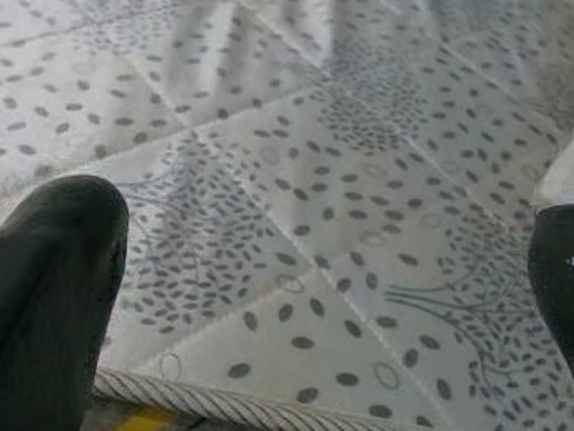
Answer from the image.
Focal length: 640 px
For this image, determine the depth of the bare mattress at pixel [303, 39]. About 39.2 centimetres.
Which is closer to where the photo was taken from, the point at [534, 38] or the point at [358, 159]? The point at [358, 159].
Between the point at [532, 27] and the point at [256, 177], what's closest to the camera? The point at [256, 177].
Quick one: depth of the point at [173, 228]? About 27.8 centimetres.
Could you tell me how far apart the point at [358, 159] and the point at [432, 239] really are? About 5.8 centimetres.
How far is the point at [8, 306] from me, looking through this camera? About 6.6 centimetres.
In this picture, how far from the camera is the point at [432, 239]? About 30.2 centimetres.
